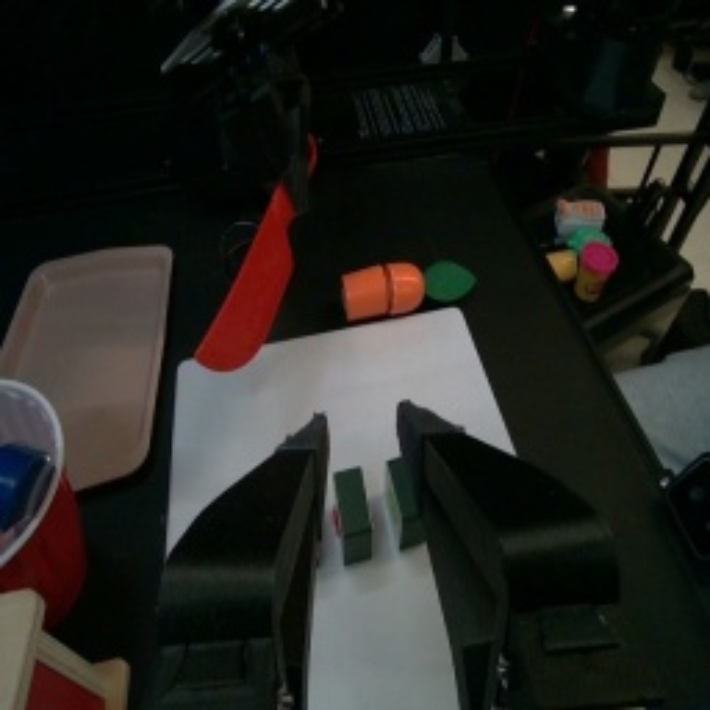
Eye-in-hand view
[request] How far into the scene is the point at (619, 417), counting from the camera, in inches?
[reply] It's roughly 12.7 inches from the lens.
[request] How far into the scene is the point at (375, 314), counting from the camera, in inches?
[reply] It's roughly 14.7 inches from the lens.
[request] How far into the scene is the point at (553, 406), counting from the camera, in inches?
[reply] It's roughly 13.0 inches from the lens.
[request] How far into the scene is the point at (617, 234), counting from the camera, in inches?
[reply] It's roughly 26.0 inches from the lens.
